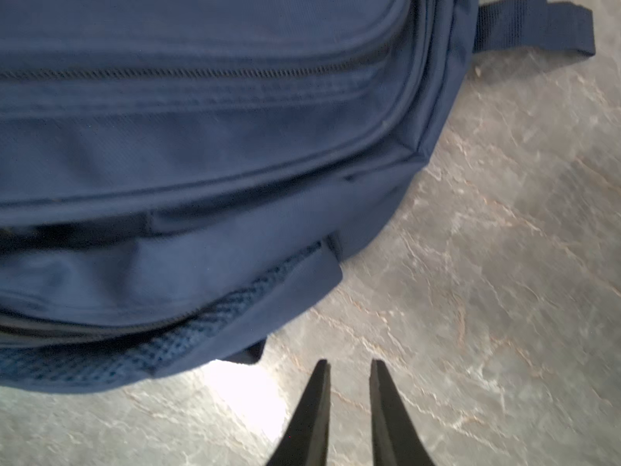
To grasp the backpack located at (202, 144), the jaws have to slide left.
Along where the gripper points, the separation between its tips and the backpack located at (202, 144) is 2.7cm.
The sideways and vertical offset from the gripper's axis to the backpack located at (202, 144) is 4.8cm left and 7.2cm up.
